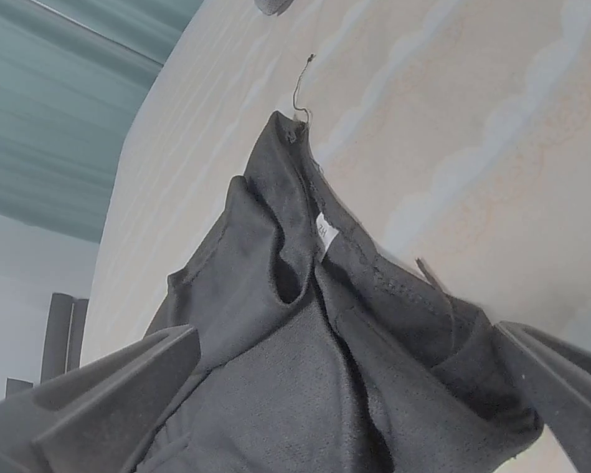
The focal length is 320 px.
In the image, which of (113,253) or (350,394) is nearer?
(350,394)

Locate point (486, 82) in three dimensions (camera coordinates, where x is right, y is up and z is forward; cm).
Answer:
(8.0, 6.3, 11.0)

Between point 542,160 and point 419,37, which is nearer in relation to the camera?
point 542,160

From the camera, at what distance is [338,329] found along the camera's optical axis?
13.9cm

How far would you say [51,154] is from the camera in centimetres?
172.3

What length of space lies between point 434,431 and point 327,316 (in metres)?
0.07

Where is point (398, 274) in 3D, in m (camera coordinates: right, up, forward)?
(0.041, -0.016, 0.128)

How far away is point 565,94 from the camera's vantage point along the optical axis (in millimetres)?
84

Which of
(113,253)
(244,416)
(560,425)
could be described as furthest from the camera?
(113,253)

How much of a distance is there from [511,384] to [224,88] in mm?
405

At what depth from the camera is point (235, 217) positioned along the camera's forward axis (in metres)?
0.23

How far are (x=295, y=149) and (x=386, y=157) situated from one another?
2.85 inches

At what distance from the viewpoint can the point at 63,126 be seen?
1.60m

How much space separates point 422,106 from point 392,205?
0.05 meters

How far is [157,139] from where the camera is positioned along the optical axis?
66.4 centimetres

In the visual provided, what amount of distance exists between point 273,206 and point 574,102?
169 mm

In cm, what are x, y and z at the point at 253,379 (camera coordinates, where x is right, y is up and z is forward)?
(-2.4, -7.9, 17.6)

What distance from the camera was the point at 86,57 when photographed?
132.2 centimetres

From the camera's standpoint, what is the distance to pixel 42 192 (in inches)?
76.06

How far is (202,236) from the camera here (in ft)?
1.01

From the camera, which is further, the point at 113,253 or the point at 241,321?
the point at 113,253

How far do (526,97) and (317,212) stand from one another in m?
0.12

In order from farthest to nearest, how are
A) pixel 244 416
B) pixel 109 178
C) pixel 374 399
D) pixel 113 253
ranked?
pixel 109 178
pixel 113 253
pixel 244 416
pixel 374 399
